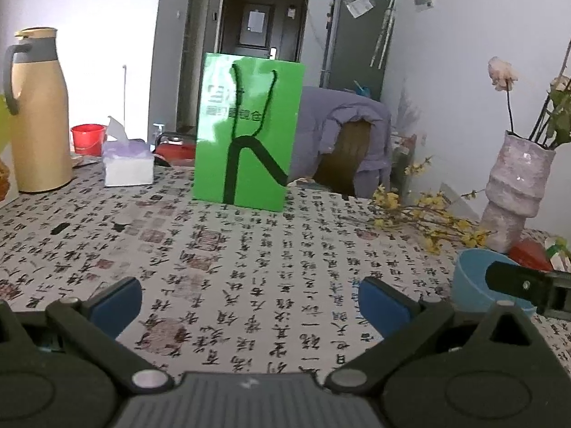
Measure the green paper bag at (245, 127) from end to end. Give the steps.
Actual span ≈ 28.0 cm
Edge pixels: (234, 204), (255, 58)
Span in the image = √((255 − 234)² + (204 − 58)²) = 148 px
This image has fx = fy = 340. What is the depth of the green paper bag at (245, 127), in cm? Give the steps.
Depth = focal length × actual span ÷ span in the image = 340 × 28.0 ÷ 148 = 64.3 cm
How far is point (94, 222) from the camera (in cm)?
53.6
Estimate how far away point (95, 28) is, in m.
2.647
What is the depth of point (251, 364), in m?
0.326
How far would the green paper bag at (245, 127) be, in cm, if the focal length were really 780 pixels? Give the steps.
Depth = focal length × actual span ÷ span in the image = 780 × 28.0 ÷ 148 = 147.6 cm
